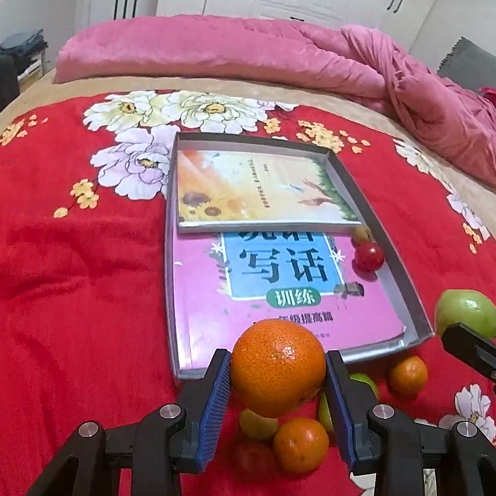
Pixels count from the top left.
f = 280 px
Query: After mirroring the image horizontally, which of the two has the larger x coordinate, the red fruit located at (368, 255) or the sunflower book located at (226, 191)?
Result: The sunflower book.
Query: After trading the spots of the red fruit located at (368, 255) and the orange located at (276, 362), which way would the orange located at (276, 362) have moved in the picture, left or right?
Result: Right.
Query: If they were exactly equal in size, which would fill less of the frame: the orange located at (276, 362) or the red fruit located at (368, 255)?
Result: The red fruit.
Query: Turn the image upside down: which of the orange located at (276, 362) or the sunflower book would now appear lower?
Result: The sunflower book.
